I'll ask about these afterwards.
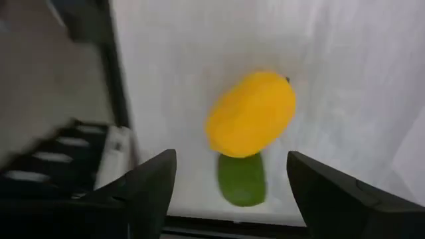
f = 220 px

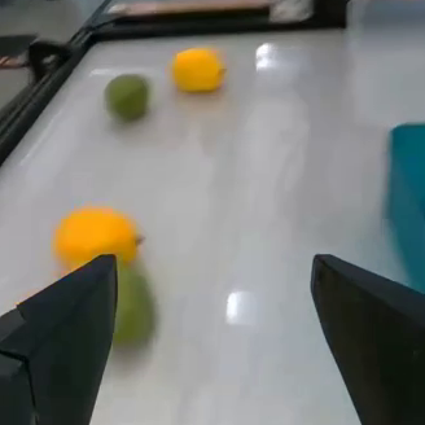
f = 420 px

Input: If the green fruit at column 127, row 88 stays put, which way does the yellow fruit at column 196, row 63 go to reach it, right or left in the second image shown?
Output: Left.
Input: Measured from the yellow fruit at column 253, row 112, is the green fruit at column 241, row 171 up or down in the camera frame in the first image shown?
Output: Down.
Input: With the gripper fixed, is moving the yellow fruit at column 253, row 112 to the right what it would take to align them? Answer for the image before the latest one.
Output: No.
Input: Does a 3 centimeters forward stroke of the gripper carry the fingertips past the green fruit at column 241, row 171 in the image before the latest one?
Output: No.
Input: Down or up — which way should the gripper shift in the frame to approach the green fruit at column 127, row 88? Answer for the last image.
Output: Up.
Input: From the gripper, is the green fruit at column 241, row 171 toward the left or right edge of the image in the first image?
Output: Right.
